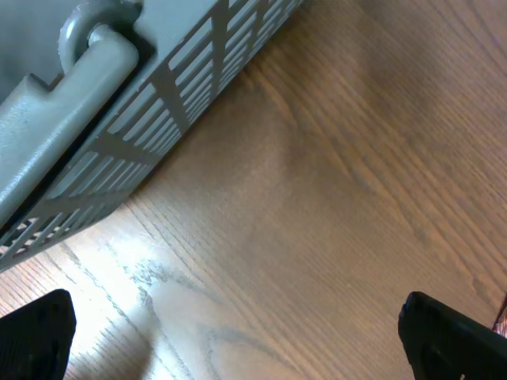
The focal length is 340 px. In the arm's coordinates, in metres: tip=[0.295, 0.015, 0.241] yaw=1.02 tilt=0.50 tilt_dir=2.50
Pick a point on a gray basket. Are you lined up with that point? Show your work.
Gray basket: pixel (69, 190)
Where the gripper would land: (221, 234)
Gap right in the picture ~ -0.070 m
Gap up in the picture ~ 0.036 m
Picture right, in the arm's axes = (cos(yaw), sin(yaw)) = (cos(1.02), sin(1.02)) = (0.523, 0.852)
Picture up, in the arm's axes = (-sin(yaw), cos(yaw)) = (-0.852, 0.523)
Move = gap right * picture right + gap up * picture up = -0.070 * (0.523, 0.852) + 0.036 * (-0.852, 0.523) = (-0.067, -0.041) m
Target = tip + move = (0.295, 0.015) + (-0.067, -0.041) = (0.228, -0.026) m
Length of the move = sqrt((-0.067)**2 + (-0.041)**2) = 0.079 m
Lined up (within 0.02 m)? 0.079 >= 0.02, so no
